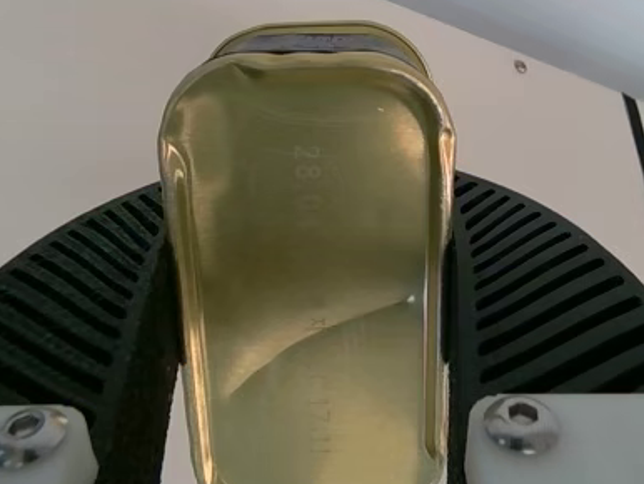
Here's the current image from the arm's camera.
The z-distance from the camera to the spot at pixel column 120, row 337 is 9.3 cm.
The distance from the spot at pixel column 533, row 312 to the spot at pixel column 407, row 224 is 2.6 cm.
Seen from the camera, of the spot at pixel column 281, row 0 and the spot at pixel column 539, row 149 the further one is the spot at pixel column 539, row 149.
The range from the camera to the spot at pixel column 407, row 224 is 10.8 cm.
